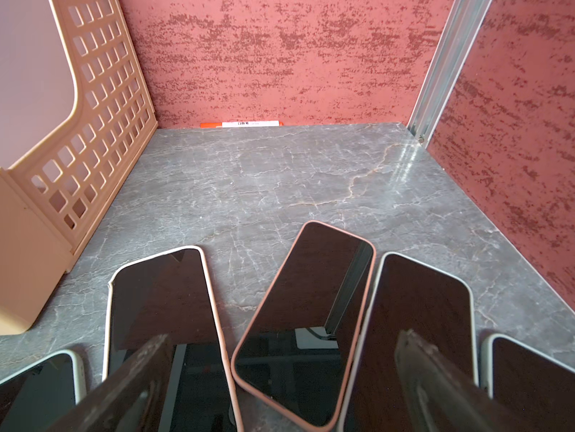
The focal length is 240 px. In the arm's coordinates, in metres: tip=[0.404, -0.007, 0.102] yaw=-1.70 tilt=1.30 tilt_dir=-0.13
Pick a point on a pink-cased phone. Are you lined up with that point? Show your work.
Pink-cased phone: at (306, 317)
Going straight down, the gripper lands at: (282, 403)
Error right in the picture ≈ 0.017 m
Error up in the picture ≈ 0.050 m
Picture right, in the arm's axes = (cos(yaw), sin(yaw)) = (cos(-1.70), sin(-1.70)) = (-0.129, -0.992)
Picture up, in the arm's axes = (-sin(yaw), cos(yaw)) = (0.992, -0.129)
Move = error right × picture right + error up × picture up = 0.017 × (-0.129, -0.992) + 0.050 × (0.992, -0.129) = (0.047, -0.023) m
Goal = tip + move = (0.404, -0.007) + (0.047, -0.023) = (0.451, -0.030) m
Distance to move = √(0.047² + (-0.023)²) = 0.052 m
Lined up (within 0.02 m)? 0.052 ≥ 0.02, so no
